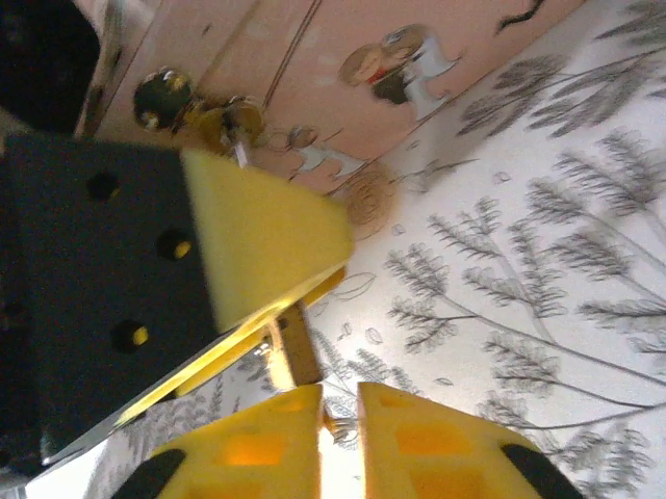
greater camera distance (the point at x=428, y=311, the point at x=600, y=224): The point at x=428, y=311.
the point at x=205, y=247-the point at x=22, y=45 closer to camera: The point at x=205, y=247.
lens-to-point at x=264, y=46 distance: 9.4 centimeters.
